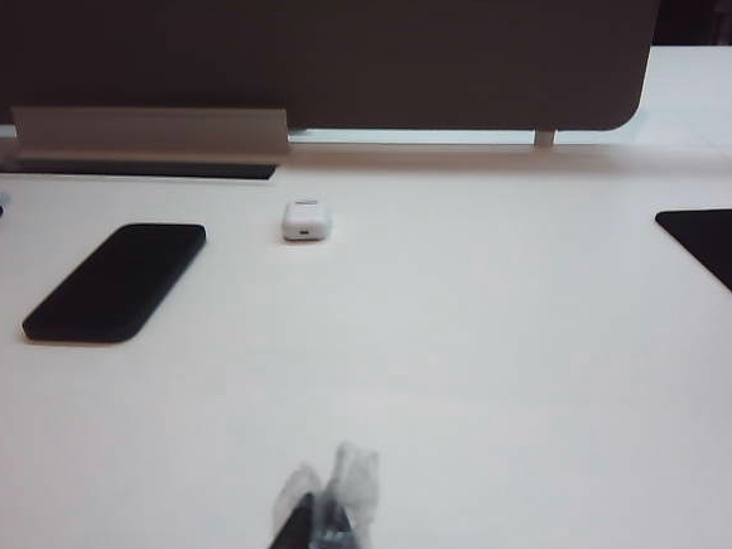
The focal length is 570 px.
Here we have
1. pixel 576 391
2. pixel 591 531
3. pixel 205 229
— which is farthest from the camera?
pixel 205 229

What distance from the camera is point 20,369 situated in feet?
1.226

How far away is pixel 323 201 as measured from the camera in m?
0.597

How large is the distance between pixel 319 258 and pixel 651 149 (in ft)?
1.510

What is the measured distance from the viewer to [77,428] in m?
0.326

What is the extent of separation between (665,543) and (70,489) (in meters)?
0.283

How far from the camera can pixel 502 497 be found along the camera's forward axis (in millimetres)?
274

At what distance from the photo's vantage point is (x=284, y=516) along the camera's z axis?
0.271 m

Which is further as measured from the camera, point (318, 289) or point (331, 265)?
point (331, 265)

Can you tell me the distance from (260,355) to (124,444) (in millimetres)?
96

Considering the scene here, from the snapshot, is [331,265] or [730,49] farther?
[730,49]

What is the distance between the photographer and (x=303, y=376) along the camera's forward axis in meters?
0.357

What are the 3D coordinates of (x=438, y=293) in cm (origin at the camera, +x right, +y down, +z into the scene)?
(5.5, 1.4, 43.4)

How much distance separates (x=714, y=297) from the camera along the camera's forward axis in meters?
0.415

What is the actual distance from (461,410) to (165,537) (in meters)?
0.164

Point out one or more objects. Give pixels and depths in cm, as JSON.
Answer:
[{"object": "phone", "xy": [119, 283], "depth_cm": 44.4}, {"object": "case", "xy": [306, 220], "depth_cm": 51.1}, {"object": "dark flat mat", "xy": [727, 251], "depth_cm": 46.9}]

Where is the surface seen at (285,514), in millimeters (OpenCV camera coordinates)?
(-38, 113, 271)

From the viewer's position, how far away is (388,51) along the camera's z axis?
0.680m
